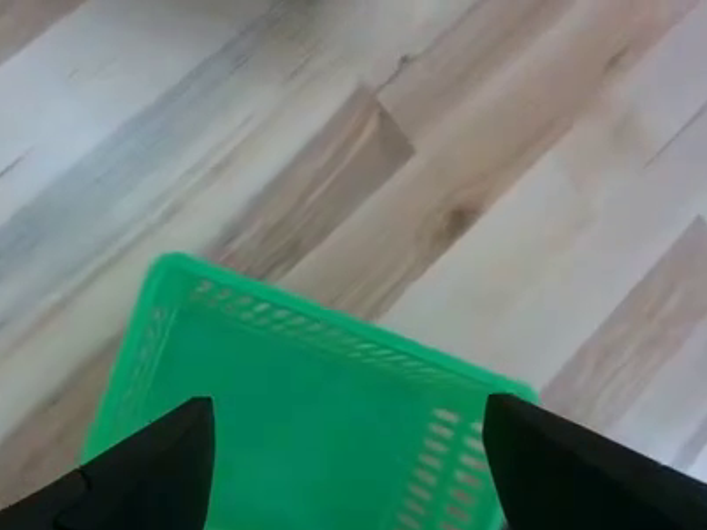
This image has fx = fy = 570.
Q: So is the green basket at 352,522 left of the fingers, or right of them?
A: Right
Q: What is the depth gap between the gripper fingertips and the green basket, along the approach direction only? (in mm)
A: Approximately 118 mm
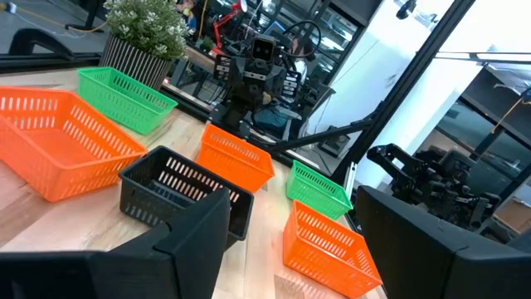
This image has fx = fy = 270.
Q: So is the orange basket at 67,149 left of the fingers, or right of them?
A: Left
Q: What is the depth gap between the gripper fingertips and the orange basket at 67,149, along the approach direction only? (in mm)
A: Approximately 235 mm
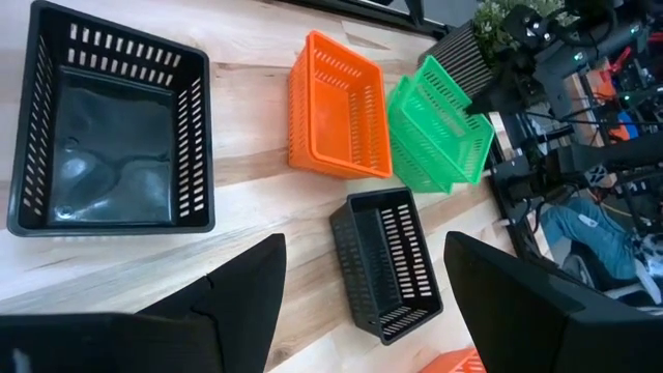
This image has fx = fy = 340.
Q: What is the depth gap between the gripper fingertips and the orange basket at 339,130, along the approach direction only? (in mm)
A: Approximately 351 mm
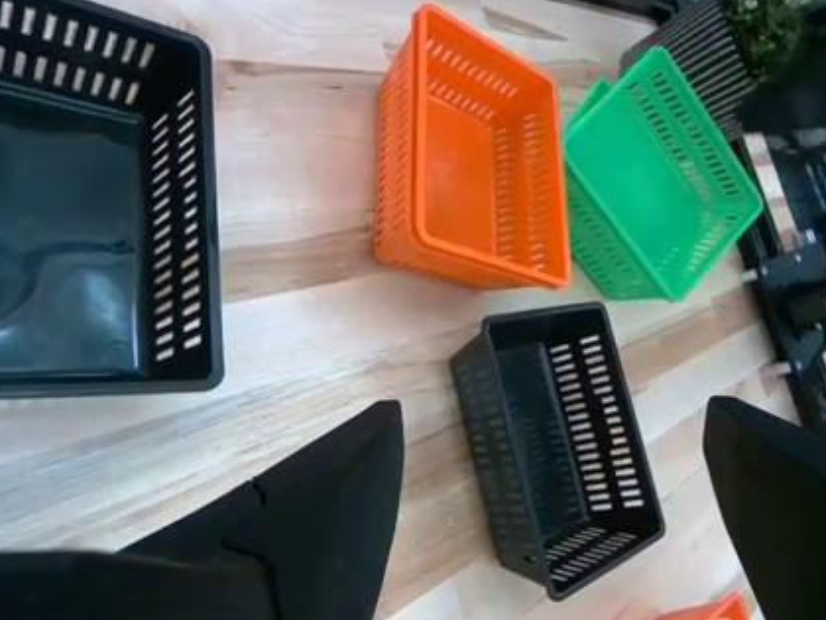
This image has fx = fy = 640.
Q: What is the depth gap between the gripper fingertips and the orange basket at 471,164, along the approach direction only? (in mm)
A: Approximately 367 mm
